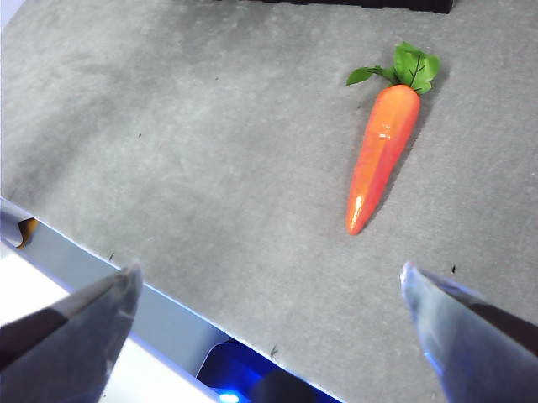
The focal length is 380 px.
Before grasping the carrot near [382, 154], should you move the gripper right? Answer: Yes
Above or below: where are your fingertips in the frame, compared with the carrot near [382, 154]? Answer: Below
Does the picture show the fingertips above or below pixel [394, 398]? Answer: Above
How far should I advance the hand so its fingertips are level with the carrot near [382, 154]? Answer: Roughly 20.5cm
